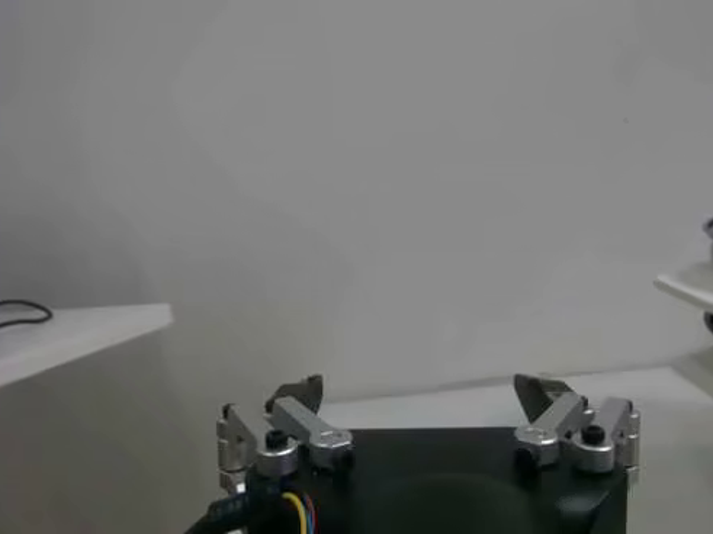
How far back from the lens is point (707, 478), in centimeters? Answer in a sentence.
Point (707, 478) lies at roughly 37.7 centimeters from the camera.
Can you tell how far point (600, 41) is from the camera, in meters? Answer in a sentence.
Point (600, 41) has a depth from the camera of 0.562 meters.
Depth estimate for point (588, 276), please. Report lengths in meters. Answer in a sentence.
Seen from the camera, point (588, 276) lies at a depth of 0.603 meters.
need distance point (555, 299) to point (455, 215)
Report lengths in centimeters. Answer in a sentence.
The actual distance between point (555, 299) and point (455, 215) is close to 17.3 centimeters.
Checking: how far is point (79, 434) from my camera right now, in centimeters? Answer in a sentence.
The estimated depth of point (79, 434) from the camera is 79.8 centimeters.
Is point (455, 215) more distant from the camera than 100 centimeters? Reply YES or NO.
NO
